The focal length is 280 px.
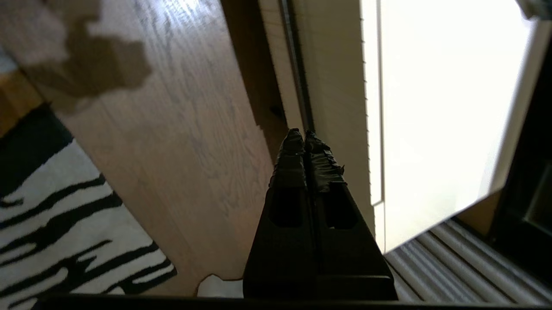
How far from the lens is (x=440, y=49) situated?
307mm

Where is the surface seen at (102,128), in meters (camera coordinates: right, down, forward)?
(-0.391, -0.064, 0.619)

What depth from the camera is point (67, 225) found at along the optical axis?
26.79 inches

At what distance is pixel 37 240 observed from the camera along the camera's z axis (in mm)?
670

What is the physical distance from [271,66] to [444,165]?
0.455 m

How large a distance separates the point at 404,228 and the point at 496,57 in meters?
0.271

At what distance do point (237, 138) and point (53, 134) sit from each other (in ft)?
1.326

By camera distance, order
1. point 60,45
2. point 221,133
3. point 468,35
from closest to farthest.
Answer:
point 468,35, point 60,45, point 221,133

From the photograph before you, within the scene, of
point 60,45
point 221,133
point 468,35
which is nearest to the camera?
point 468,35

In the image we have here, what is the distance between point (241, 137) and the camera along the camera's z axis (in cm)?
76.1

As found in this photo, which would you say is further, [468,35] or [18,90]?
[18,90]

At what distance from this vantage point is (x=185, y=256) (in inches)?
34.19

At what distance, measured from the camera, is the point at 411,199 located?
416 millimetres

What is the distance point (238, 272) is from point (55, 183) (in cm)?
61.7

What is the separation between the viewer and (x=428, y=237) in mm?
750

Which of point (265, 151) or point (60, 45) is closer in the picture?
point (60, 45)

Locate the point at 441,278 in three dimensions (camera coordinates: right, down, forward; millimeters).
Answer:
(404, 301, 685)

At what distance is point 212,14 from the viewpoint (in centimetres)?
59.9

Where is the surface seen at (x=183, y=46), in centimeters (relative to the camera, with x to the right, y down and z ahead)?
(-20.5, -24.1, 60.7)

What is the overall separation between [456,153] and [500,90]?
103 mm

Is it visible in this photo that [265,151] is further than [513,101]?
Yes

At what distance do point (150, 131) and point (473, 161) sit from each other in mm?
656

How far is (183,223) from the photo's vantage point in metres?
0.811
